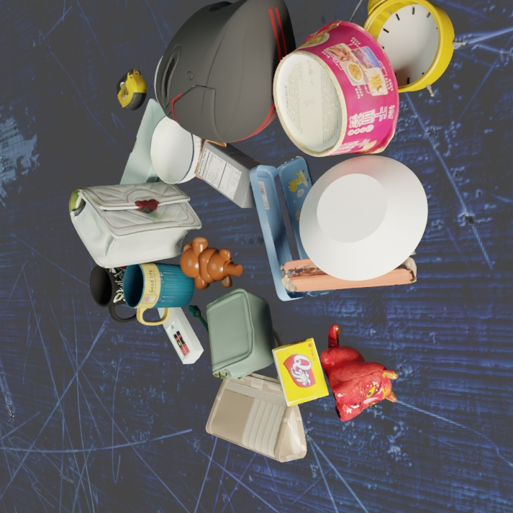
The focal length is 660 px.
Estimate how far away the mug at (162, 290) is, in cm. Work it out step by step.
Edges: (122, 288), (194, 288)
Physical size ~ 13.0 cm
Size in pixels = 194 - 122 = 72 px
Distance = focal length * physical size / size in pixels = 660 * 13.0 / 72 = 119.2 cm
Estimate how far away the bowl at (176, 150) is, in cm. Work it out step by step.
Edges: (167, 117), (167, 183)
Physical size ~ 11.5 cm
Size in pixels = 183 - 117 = 66 px
Distance = focal length * physical size / size in pixels = 660 * 11.5 / 66 = 115.0 cm
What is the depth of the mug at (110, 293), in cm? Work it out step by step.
Edges: (104, 267), (117, 321)
Physical size ~ 10.9 cm
Size in pixels = sqrt((117 - 104)**2 + (321 - 267)**2) = 56 px
Distance = focal length * physical size / size in pixels = 660 * 10.9 / 56 = 128.5 cm
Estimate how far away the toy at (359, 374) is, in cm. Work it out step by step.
Edges: (332, 324), (361, 412)
Physical size ~ 13.0 cm
Size in pixels = sqrt((361 - 332)**2 + (412 - 324)**2) = 93 px
Distance = focal length * physical size / size in pixels = 660 * 13.0 / 93 = 92.3 cm
